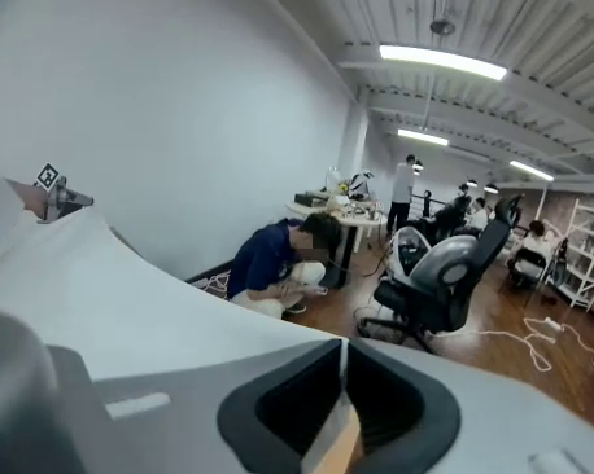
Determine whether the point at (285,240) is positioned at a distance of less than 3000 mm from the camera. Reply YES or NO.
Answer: YES
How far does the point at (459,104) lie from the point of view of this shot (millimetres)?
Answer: 2438
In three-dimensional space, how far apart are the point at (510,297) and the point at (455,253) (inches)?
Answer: 101.1
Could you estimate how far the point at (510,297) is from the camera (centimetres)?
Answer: 162.7
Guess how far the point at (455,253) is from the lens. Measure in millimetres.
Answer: 660
